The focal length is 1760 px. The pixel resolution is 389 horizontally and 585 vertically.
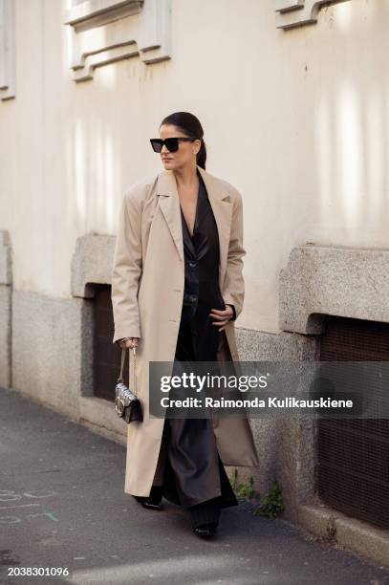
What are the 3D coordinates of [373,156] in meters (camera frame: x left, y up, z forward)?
(-0.80, 0.61, 7.88)

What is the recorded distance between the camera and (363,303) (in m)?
7.81

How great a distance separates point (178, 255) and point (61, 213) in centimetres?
514

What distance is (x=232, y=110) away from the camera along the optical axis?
977cm

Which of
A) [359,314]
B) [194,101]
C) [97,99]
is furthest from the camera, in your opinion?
[97,99]

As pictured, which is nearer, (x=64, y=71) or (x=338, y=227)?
(x=338, y=227)

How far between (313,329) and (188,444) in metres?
0.82

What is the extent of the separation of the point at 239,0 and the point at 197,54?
0.84 meters

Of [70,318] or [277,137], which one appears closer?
[277,137]

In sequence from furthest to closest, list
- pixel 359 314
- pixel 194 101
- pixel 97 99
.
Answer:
pixel 97 99
pixel 194 101
pixel 359 314

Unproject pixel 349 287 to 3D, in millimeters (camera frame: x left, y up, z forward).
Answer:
(-699, 24, 7963)

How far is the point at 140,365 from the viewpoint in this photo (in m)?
8.58

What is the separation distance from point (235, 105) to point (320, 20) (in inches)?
54.0

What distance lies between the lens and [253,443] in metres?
8.73

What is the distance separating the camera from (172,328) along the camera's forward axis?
842 cm

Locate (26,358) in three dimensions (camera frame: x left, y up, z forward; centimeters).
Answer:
(140, -55, 1465)

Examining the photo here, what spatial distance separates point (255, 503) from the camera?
9295 millimetres

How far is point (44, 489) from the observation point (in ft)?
32.3

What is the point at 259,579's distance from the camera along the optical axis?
24.3 feet

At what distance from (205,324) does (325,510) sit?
3.50ft

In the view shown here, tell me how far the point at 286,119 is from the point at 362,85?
98 centimetres

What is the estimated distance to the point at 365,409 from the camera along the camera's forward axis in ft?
26.5

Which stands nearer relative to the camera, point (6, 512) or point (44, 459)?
point (6, 512)
